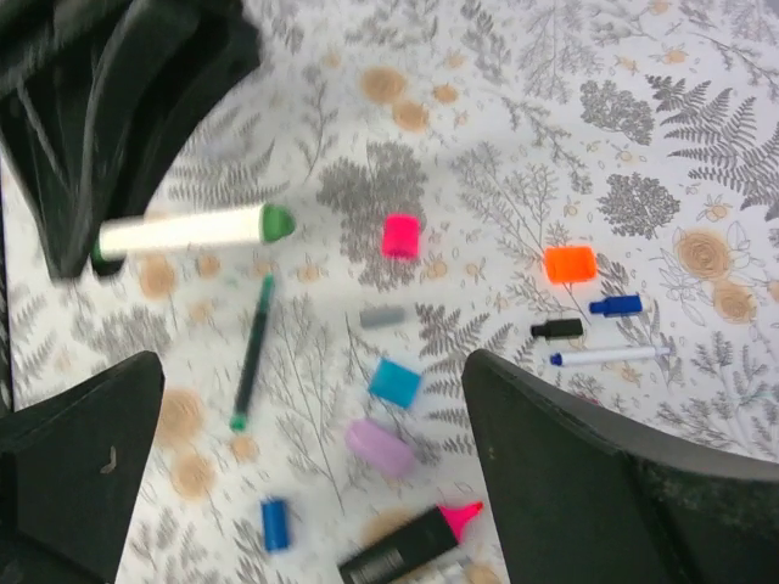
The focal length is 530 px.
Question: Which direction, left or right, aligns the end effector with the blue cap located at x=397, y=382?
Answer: Right

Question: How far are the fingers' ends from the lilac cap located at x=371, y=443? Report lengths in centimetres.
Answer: 20.8 centimetres

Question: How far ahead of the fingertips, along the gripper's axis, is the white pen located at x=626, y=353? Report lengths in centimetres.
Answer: 12.3 centimetres

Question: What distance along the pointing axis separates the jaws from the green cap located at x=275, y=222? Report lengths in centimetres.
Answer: 4.7 centimetres

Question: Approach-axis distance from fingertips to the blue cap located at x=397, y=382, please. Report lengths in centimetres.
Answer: 10.4 centimetres

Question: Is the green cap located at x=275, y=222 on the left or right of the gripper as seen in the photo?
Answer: Left

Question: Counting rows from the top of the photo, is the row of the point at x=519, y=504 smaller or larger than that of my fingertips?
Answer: Larger

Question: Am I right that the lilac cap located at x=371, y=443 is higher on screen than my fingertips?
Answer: No

